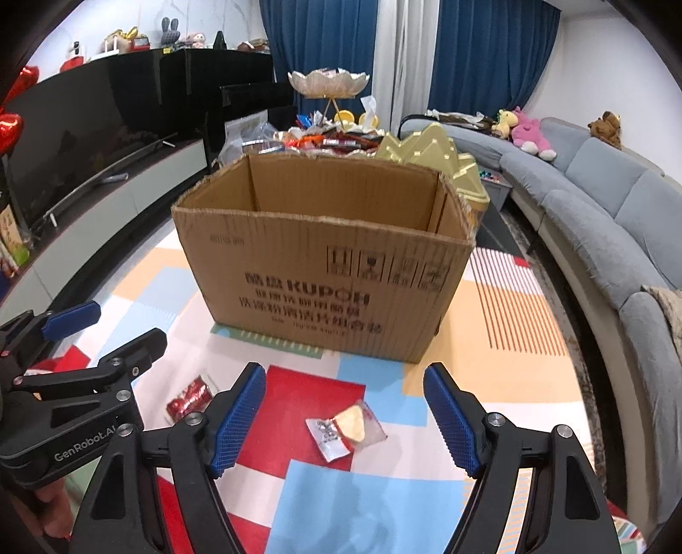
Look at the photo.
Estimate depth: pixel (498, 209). 58in
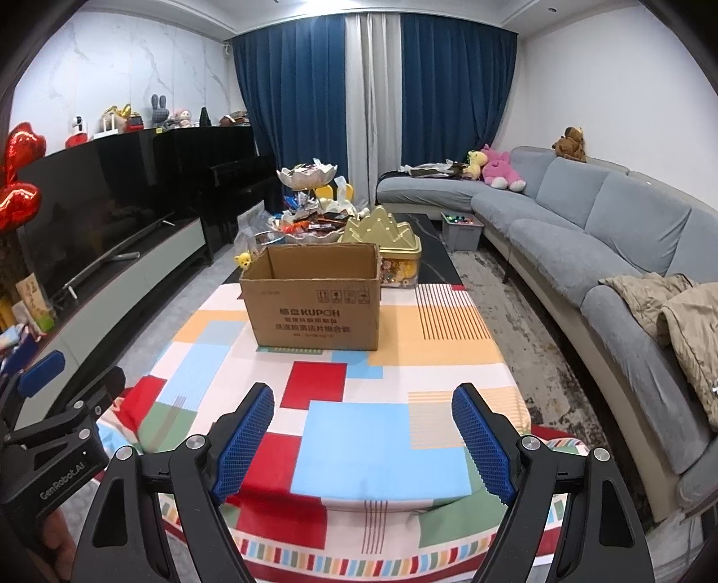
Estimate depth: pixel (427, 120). 91in
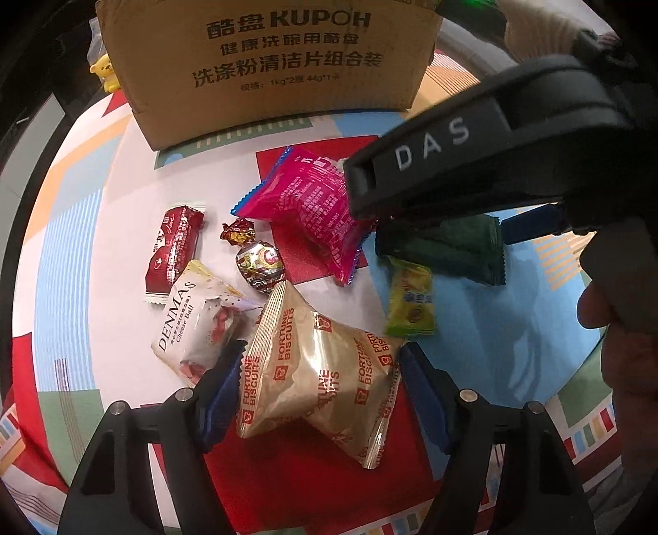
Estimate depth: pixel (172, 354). 3in
